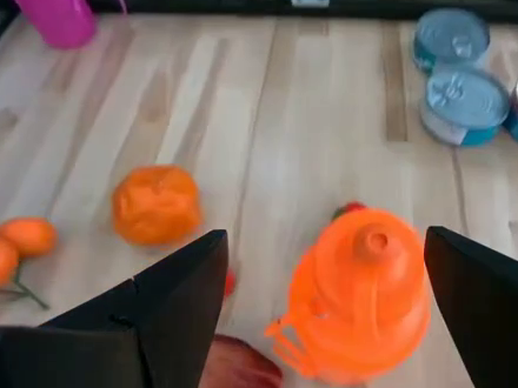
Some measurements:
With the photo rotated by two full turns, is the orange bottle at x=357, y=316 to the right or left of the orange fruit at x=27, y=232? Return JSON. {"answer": "right"}
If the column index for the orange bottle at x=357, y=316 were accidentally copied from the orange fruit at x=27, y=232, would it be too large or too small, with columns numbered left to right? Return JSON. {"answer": "too small"}
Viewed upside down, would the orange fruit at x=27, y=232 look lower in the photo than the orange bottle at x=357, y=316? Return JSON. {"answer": "yes"}
